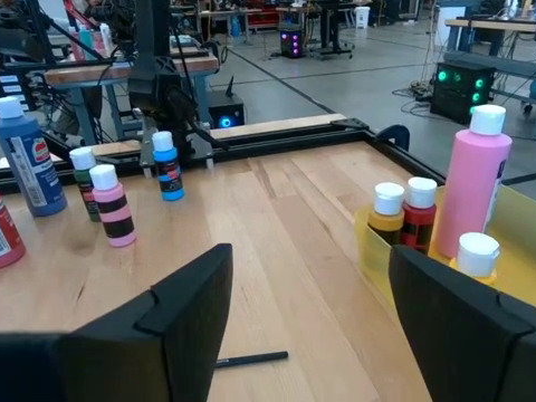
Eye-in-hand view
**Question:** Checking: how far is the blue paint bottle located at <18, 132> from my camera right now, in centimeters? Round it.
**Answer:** 46 centimeters

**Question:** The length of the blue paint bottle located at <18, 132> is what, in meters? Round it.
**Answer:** 0.16 meters

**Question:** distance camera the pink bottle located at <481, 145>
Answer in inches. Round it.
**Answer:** 13 inches

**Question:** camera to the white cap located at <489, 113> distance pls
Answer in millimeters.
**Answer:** 331 millimeters

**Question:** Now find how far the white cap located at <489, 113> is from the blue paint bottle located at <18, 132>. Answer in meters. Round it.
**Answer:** 0.55 meters

